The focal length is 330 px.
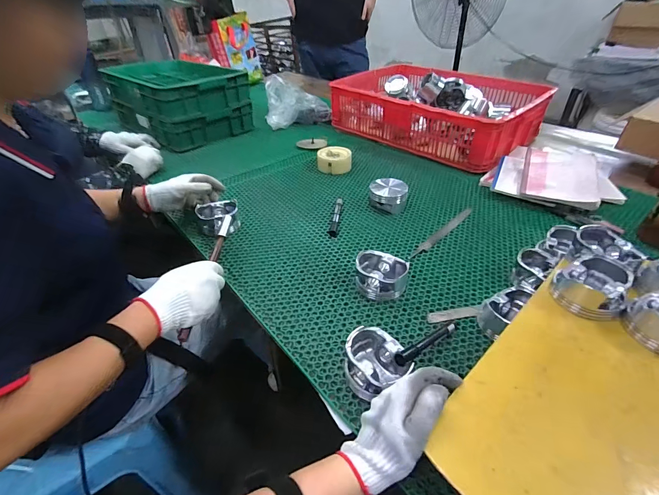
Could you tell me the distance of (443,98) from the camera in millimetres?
1015

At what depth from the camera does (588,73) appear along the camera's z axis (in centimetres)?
178.2

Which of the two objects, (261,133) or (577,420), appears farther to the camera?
(261,133)

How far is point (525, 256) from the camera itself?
0.595m

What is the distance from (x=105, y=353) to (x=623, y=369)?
0.599 metres

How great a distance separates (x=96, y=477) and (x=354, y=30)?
6.324 ft

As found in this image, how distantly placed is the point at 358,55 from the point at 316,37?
0.805 feet

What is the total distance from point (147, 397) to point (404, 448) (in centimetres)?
45.6

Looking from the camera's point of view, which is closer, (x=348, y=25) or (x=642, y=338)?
(x=642, y=338)

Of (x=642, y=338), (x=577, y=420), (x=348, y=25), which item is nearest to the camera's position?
(x=577, y=420)

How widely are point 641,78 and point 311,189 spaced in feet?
6.102

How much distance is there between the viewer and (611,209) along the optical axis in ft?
2.565

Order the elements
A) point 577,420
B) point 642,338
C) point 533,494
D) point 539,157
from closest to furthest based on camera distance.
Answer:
point 533,494 < point 577,420 < point 642,338 < point 539,157

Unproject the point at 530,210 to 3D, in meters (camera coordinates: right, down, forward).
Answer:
(0.455, -0.083, 0.739)

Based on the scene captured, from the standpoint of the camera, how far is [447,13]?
1949mm

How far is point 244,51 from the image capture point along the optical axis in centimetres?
160.4

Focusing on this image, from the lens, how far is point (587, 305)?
431 mm

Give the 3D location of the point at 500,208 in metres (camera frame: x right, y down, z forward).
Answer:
(0.394, -0.089, 0.753)

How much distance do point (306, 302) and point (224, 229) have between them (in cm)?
21.8

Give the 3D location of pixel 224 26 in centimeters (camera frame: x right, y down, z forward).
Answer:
(-48.2, -101.0, 149.3)

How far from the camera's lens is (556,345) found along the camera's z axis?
392 millimetres

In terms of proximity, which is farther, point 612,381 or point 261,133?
point 261,133

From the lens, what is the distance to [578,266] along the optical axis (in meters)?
0.448
